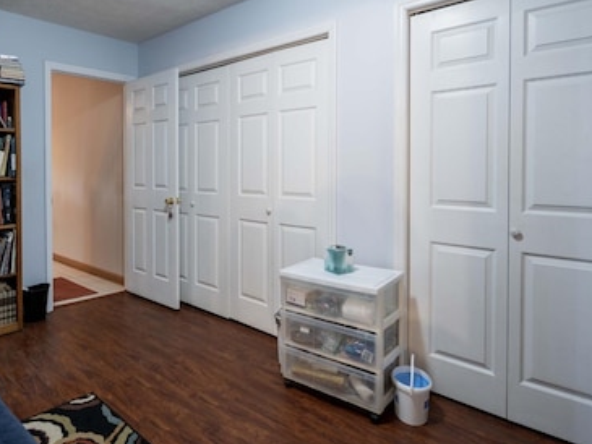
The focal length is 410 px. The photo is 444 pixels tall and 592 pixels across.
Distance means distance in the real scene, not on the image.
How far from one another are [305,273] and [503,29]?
154cm

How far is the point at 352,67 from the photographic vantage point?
250 centimetres

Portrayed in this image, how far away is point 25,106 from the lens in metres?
2.91

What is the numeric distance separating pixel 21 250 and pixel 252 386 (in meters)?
1.96

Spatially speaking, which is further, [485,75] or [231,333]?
[231,333]

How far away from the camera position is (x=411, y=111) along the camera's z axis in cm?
238

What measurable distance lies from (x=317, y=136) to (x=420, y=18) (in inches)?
34.9

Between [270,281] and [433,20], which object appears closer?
[433,20]

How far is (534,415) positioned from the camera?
223 centimetres

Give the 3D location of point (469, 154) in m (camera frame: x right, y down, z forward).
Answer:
(0.84, -0.35, 2.26)

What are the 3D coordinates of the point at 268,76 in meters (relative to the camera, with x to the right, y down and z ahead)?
(-0.22, -1.07, 2.93)

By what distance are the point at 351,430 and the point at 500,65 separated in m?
1.86

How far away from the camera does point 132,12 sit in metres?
2.95

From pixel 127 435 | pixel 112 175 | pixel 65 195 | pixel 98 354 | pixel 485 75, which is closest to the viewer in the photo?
pixel 127 435

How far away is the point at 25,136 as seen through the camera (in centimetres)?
294

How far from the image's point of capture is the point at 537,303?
86.2 inches

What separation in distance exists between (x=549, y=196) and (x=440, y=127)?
22.5 inches

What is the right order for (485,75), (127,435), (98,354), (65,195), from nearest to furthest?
(127,435) → (485,75) → (98,354) → (65,195)

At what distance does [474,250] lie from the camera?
2310mm

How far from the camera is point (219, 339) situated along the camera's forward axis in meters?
2.97

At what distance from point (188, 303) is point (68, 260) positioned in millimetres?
2258

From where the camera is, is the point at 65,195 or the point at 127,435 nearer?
the point at 127,435

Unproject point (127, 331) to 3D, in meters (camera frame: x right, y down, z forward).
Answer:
(-1.27, 0.81, 2.95)
